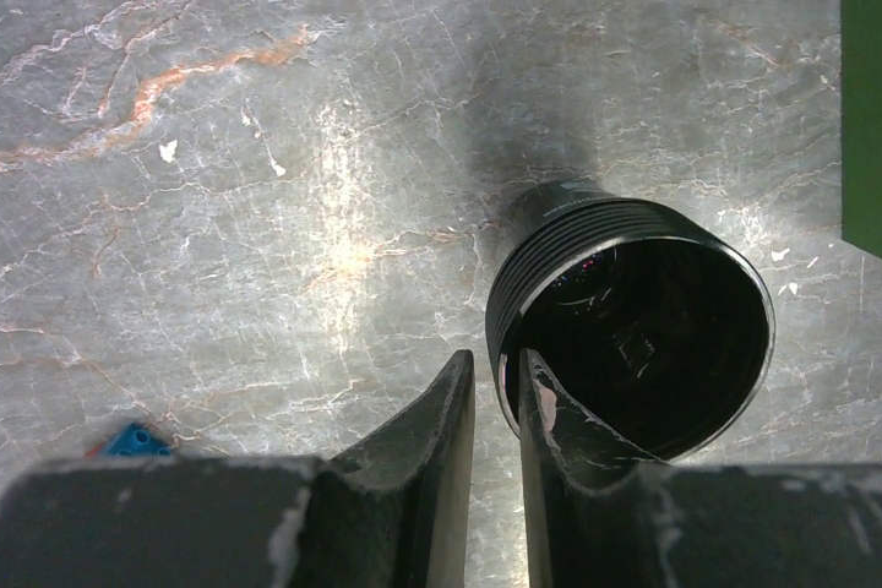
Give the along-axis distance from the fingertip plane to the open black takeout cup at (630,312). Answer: approximately 0.057 meters
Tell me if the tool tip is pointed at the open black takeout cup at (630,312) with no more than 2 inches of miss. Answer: no
